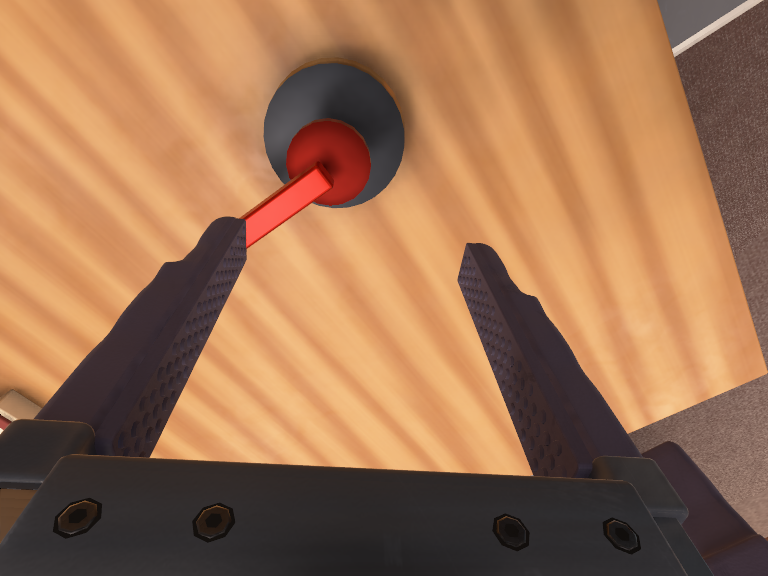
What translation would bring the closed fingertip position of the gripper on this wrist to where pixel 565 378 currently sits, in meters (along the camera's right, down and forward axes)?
(0.052, 0.035, -0.066)

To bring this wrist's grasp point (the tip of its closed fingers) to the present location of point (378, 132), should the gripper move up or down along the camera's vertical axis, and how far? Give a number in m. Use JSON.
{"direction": "up", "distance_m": 0.091}

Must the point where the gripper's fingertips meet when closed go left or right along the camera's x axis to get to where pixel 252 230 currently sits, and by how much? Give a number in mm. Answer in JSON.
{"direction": "left", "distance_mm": 63}

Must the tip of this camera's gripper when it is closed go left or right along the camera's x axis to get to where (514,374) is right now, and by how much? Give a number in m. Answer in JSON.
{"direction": "right", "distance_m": 0.043}

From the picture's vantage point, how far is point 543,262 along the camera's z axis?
0.39 meters

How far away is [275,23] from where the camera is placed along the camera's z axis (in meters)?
0.29

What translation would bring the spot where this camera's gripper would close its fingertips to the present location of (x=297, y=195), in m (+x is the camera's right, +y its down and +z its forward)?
(-0.036, -0.035, 0.069)

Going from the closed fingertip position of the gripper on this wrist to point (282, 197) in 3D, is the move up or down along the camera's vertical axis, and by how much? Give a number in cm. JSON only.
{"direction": "up", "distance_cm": 3.4}

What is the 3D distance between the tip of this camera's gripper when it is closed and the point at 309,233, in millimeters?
208

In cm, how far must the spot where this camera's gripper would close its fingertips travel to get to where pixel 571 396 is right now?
9.5

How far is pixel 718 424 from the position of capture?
159.1 cm

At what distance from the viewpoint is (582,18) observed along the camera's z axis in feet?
0.97

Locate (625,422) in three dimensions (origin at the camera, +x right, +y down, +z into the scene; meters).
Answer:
(0.272, 0.151, 0.498)

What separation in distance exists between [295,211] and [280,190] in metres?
0.01

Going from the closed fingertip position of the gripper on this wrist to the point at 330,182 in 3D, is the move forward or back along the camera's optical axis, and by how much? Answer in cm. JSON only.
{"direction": "forward", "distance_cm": 6.8}

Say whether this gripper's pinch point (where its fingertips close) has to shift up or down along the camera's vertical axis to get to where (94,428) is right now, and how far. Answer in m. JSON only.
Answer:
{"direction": "down", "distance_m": 0.037}

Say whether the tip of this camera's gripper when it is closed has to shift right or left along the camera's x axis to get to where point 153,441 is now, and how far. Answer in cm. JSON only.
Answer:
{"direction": "left", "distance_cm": 3.7}

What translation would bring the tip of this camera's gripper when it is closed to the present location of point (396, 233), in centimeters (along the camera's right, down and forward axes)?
(2.1, -3.1, 20.2)

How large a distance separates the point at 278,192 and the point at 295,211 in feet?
0.04

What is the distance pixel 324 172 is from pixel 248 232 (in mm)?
55
